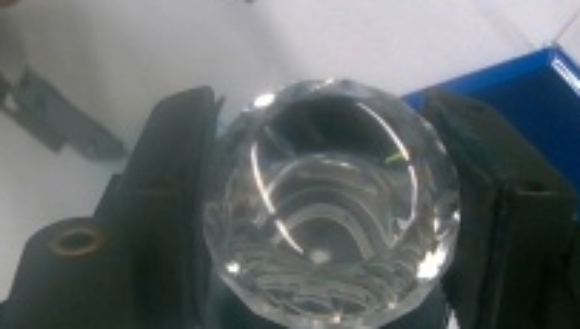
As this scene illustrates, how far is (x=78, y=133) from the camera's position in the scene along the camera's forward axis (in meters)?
0.19

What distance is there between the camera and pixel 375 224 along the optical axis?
83mm

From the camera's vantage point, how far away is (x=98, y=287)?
0.06 meters

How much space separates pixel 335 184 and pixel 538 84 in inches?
8.52

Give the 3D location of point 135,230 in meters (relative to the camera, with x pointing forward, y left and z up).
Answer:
(0.075, 0.019, -0.008)

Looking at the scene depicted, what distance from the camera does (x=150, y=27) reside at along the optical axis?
305 mm

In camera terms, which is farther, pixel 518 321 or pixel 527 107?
pixel 527 107

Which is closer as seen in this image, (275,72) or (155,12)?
(275,72)

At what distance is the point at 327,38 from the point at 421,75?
0.05 meters

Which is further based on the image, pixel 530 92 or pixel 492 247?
pixel 530 92

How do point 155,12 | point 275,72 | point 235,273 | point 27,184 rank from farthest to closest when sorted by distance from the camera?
point 155,12 → point 275,72 → point 27,184 → point 235,273

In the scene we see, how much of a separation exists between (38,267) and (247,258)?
0.082 ft

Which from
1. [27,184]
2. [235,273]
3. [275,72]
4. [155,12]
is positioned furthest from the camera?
[155,12]

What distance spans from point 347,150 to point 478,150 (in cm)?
1.8

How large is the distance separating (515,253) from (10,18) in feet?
0.97

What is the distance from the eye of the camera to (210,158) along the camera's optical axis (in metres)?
0.09

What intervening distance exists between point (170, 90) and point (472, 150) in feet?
0.70

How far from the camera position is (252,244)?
0.08m

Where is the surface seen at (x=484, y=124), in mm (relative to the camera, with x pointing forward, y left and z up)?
(93, -29, 6)

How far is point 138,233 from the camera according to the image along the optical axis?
0.07 meters

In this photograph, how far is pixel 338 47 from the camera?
0.30 metres

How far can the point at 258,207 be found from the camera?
84 mm

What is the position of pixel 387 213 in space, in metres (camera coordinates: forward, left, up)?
(0.084, -0.013, -0.006)
